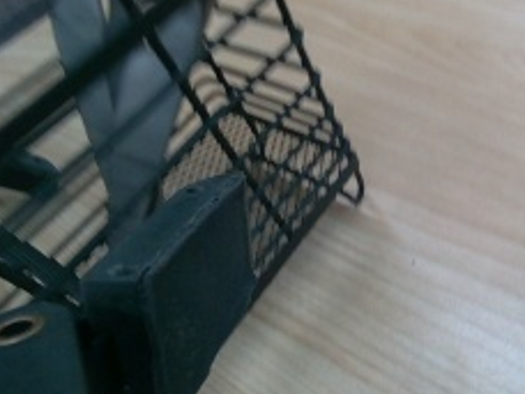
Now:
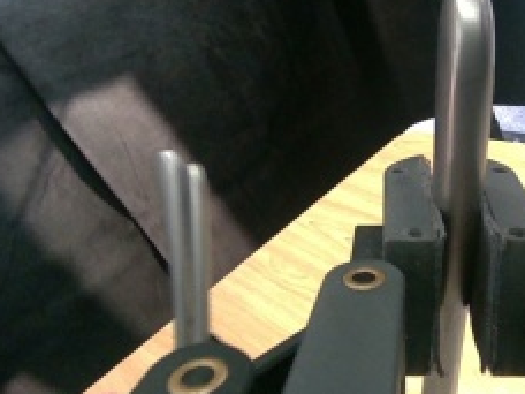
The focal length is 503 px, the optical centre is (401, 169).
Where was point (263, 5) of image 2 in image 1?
out of view
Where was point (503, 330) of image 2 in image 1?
on the gripper
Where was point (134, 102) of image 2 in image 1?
out of view
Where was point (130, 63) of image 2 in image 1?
out of view
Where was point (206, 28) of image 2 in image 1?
out of view
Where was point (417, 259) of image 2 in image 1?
on the gripper
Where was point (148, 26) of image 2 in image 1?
out of view
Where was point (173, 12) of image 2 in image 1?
out of view
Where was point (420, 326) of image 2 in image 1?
on the gripper
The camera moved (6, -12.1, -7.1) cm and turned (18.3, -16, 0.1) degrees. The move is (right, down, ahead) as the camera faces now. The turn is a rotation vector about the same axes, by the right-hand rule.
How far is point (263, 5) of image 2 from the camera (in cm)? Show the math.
In image 1: out of view, so can't triangulate
Estimated depth ≈ 127.2 cm
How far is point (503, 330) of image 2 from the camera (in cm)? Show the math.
In image 1: it moves with the camera, so can't triangulate
Estimated depth ≈ 8.1 cm
